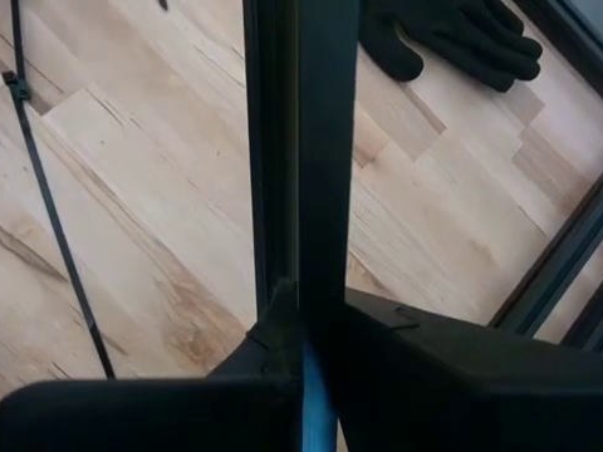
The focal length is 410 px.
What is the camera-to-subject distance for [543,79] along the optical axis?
367 millimetres

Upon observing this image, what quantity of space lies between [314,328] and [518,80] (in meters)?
0.360

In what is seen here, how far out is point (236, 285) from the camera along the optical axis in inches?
10.62

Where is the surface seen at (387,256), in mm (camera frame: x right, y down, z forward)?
(62, 23, 303)

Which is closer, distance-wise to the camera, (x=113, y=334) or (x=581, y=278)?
(x=113, y=334)

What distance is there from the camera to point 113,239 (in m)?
0.253

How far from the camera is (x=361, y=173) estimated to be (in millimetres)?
308

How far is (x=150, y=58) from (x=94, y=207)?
0.112 m

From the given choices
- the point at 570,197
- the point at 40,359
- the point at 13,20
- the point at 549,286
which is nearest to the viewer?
the point at 40,359

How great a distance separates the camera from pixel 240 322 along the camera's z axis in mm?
267

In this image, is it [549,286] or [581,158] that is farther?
[581,158]

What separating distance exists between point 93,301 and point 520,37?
374 mm

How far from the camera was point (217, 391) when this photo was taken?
33 mm

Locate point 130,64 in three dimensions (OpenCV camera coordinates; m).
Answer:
(-0.119, -0.112, 0.274)

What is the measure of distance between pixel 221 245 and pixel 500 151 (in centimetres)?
24.0

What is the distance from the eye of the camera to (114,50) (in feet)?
0.893

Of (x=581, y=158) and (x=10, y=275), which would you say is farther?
(x=581, y=158)

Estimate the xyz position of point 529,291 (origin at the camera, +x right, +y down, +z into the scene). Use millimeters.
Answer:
(171, 50, 318)

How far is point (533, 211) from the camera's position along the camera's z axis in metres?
0.344

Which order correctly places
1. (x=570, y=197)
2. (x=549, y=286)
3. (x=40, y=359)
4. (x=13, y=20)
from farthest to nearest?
(x=570, y=197)
(x=549, y=286)
(x=13, y=20)
(x=40, y=359)

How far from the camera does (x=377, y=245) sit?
11.90 inches

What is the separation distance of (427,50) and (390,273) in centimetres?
18.4

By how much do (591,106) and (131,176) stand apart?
1.285ft
